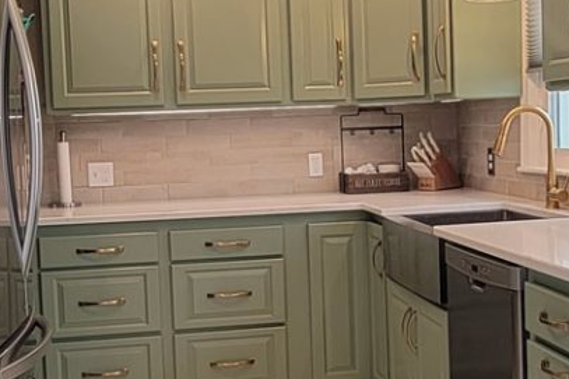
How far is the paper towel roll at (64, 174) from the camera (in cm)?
395.5
